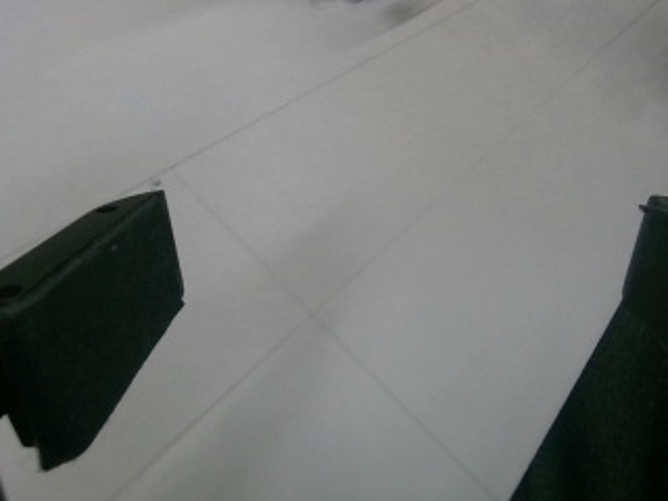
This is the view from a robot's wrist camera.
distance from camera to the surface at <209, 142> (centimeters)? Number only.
21.4
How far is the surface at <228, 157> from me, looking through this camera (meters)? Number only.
0.212
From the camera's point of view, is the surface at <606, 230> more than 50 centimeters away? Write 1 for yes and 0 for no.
0
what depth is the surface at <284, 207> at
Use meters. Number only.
0.205
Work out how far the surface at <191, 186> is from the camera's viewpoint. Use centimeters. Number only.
20.1
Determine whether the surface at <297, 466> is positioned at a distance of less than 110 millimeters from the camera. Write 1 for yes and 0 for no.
0
